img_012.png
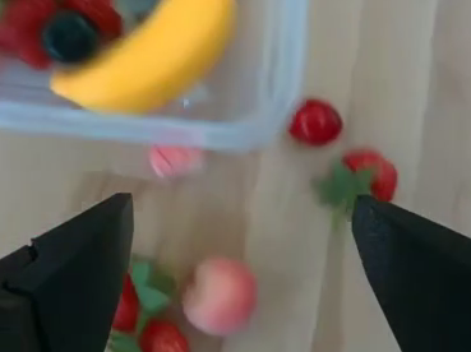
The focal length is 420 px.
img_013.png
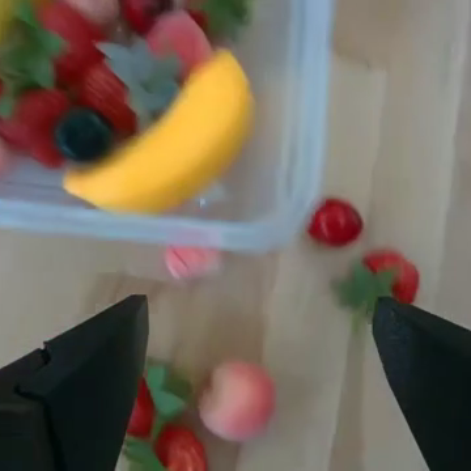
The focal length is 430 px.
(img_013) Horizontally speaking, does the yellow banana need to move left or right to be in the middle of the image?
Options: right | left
right

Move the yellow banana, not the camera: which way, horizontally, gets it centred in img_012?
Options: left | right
right

